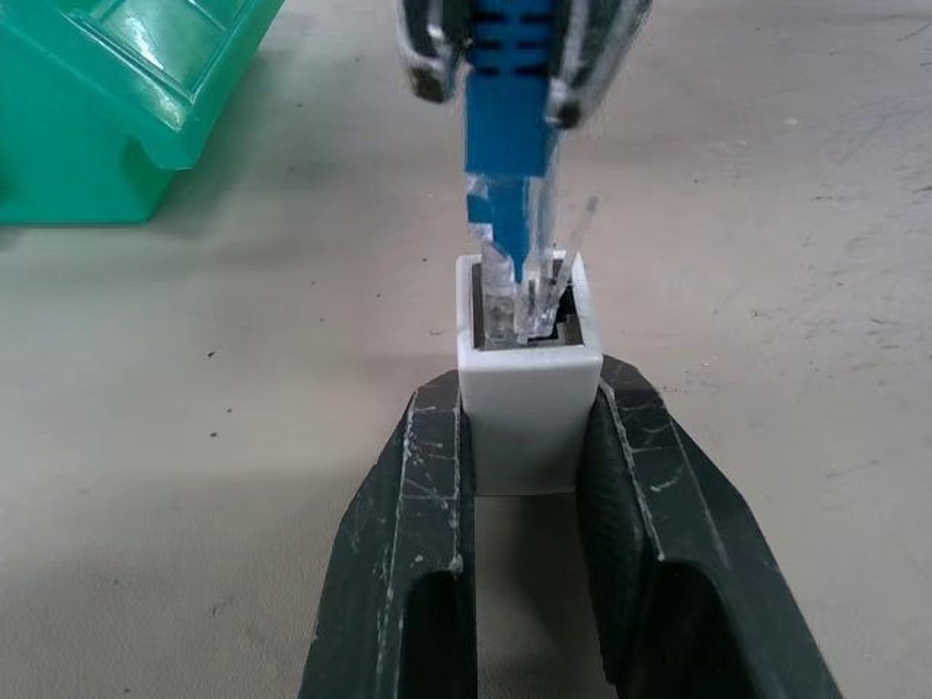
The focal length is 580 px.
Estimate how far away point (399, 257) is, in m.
0.124
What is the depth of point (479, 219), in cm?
6.4
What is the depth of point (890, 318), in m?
0.108
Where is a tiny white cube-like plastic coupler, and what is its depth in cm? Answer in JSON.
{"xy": [529, 396], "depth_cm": 7.5}
